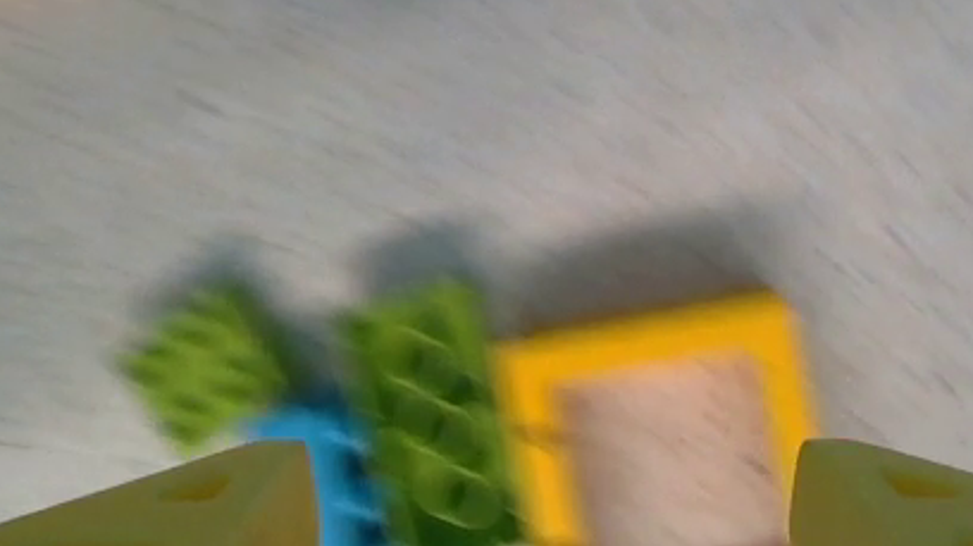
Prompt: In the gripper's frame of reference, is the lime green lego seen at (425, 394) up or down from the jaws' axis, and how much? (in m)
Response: You'd move 0.07 m down.

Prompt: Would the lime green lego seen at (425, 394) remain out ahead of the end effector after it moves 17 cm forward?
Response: No.

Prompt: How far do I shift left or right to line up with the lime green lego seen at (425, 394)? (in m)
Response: From here, 0.03 m to the left.

